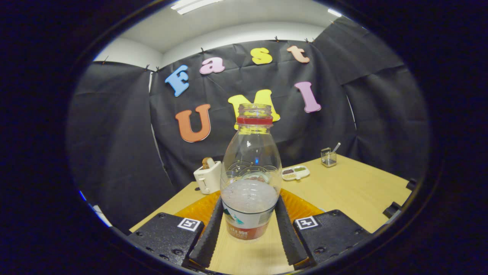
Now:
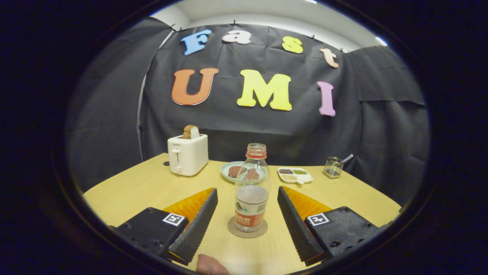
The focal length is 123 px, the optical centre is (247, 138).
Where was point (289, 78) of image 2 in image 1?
[269, 91]
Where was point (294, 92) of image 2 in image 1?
[278, 102]
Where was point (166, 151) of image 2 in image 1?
[194, 180]
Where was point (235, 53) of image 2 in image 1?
[217, 84]
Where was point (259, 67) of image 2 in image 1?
[241, 90]
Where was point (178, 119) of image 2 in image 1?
[194, 154]
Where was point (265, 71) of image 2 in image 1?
[247, 92]
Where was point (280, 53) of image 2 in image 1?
[254, 69]
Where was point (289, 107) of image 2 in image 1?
[277, 117]
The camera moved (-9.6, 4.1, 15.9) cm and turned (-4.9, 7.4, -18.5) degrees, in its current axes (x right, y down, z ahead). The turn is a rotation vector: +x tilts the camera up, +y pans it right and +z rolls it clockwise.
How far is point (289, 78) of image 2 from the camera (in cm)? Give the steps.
In image 1: (269, 91)
Lens distortion: too large to triangulate
Depth ≈ 72.8 cm
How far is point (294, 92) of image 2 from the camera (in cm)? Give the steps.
In image 1: (278, 102)
Lens distortion: too large to triangulate
Depth ≈ 73.7 cm
